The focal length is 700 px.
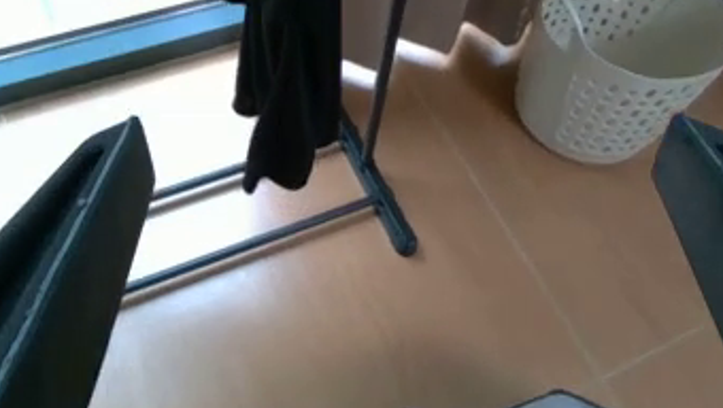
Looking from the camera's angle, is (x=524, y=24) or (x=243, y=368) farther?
(x=524, y=24)

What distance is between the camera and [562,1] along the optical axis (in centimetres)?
118.6

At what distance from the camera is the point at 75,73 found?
144.1 centimetres

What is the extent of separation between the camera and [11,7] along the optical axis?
139.6cm

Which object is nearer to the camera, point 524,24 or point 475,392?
point 475,392

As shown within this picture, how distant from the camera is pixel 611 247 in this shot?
4.521 ft

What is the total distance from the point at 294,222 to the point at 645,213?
72.1cm

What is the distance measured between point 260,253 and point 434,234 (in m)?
0.340

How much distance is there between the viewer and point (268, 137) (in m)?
0.847

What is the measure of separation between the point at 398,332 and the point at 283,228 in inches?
11.51

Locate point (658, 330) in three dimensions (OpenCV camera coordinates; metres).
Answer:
(0.548, 0.233, 1.290)

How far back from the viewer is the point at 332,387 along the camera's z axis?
1187mm

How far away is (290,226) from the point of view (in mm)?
1328

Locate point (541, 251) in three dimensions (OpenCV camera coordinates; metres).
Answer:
(0.351, 0.092, 1.362)

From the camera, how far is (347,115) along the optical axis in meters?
1.458

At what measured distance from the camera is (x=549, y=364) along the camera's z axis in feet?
4.062

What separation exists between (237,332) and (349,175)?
399mm

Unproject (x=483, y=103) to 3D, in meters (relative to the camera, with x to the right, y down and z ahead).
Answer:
(0.276, -0.231, 1.559)

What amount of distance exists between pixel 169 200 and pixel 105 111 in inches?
10.38

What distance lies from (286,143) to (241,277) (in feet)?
1.599
